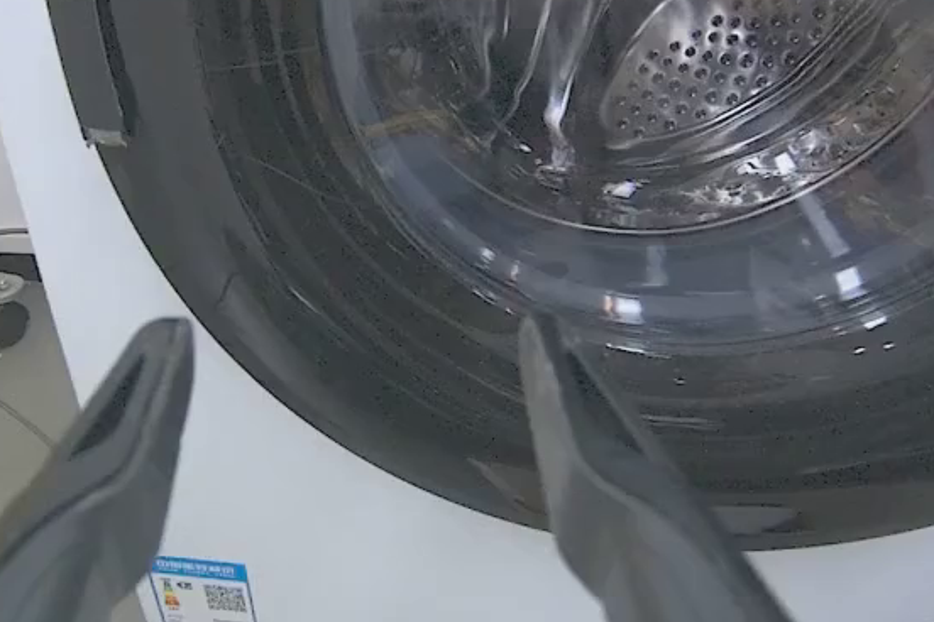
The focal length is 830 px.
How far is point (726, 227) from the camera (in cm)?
38.2
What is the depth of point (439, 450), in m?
0.39
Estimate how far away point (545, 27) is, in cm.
35.2
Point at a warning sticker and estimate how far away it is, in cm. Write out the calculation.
Pixel: (205, 597)
Edge pixels: (157, 606), (255, 613)
Size in the image = sqrt((255 - 157)^2 + (613 - 606)^2) = 98 px
Actual size ≈ 6.7 cm
Depth = focal length * actual size / size in the image = 830 * 6.7 / 98 = 56.7 cm
